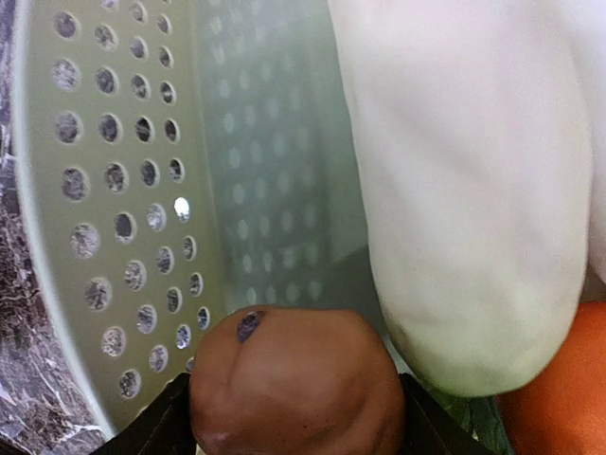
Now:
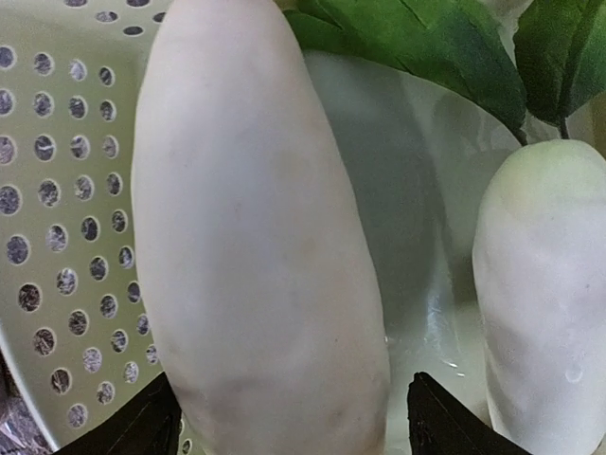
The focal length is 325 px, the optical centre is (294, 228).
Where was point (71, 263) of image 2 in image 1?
[116, 25]
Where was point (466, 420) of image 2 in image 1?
on the gripper
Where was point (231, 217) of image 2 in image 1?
out of view
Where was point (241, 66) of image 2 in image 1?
out of view
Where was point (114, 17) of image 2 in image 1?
out of view
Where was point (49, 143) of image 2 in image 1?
out of view
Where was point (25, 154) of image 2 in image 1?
out of view
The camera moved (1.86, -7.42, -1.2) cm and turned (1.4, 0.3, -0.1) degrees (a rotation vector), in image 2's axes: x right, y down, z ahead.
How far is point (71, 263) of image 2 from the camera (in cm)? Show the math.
In image 1: (116, 25)
Lens distortion: too large to triangulate
Depth by eye ≈ 9.1 cm
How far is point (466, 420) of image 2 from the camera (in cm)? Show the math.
In image 1: it moves with the camera, so can't triangulate
Depth by eye ≈ 6.2 cm
